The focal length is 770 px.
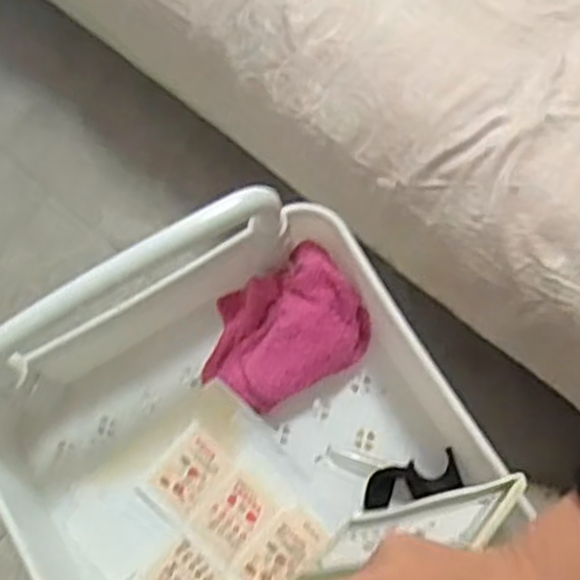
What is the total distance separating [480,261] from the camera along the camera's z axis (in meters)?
0.859

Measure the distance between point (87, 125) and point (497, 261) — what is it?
2.522ft

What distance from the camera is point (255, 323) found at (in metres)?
0.561

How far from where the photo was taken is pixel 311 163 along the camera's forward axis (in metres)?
0.945

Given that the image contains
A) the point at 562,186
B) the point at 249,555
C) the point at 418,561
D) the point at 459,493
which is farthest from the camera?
the point at 562,186

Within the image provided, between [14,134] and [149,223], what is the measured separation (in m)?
0.312

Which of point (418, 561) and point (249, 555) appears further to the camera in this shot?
point (249, 555)

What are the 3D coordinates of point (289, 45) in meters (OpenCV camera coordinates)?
(-0.001, -0.285, 0.884)

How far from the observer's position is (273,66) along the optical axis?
0.899 meters

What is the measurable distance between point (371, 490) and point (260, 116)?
56.0 centimetres

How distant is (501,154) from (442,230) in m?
0.106

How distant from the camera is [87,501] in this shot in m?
0.543

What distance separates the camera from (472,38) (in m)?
0.862

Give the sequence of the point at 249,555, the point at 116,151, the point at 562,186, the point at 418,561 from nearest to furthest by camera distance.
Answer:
the point at 418,561
the point at 249,555
the point at 562,186
the point at 116,151

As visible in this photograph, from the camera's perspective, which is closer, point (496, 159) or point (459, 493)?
point (459, 493)

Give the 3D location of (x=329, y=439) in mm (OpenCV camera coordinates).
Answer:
(28, 107, 558)

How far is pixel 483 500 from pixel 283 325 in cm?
17.7

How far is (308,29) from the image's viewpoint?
87.7cm

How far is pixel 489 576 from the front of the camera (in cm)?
31.3

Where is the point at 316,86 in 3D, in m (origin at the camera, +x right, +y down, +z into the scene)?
(0.030, -0.236, 0.881)

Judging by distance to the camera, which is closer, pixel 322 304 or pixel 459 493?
pixel 459 493

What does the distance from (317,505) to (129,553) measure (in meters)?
0.134

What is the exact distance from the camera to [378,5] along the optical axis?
2.849 feet
